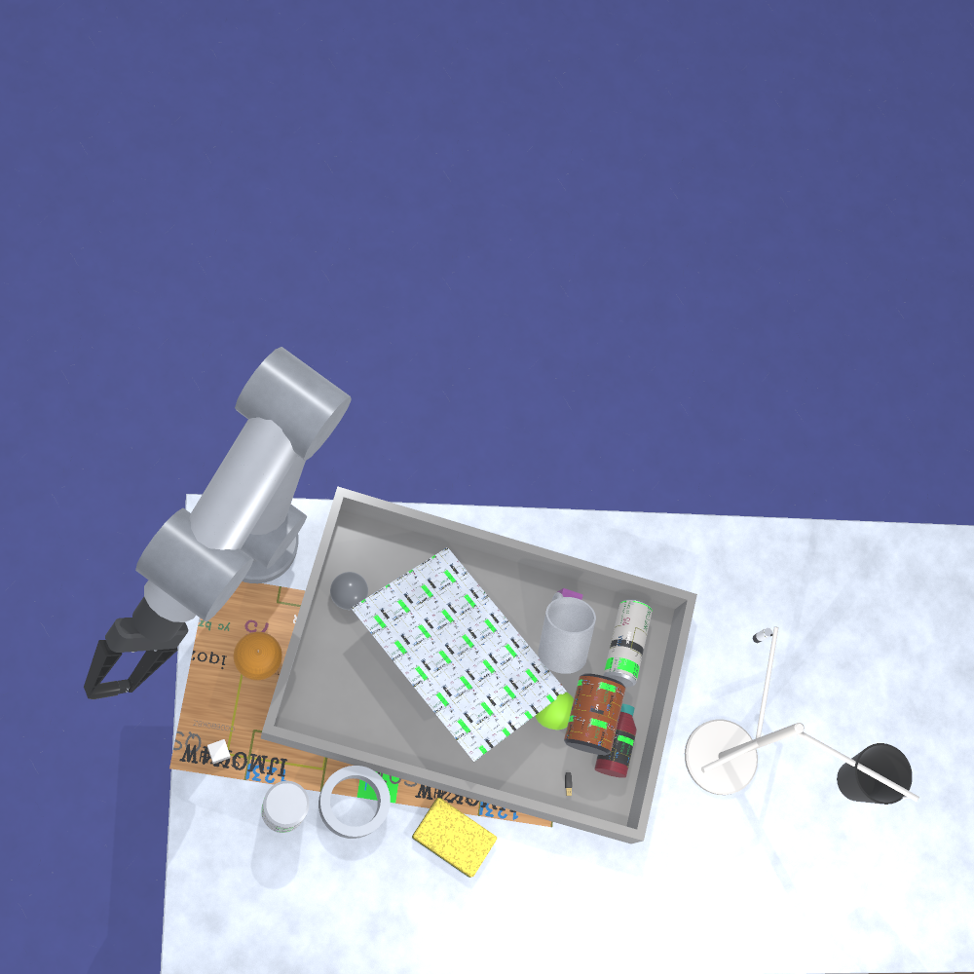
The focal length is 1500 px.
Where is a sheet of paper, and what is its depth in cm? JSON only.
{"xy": [459, 653], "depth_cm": 229.6}
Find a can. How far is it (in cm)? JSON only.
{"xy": [594, 714], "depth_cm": 226.9}
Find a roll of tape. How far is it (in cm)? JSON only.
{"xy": [379, 792], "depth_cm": 225.1}
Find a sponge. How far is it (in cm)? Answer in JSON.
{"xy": [454, 838], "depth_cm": 227.1}
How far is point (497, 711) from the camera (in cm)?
226.6
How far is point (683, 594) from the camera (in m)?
2.39
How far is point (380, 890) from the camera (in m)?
2.26
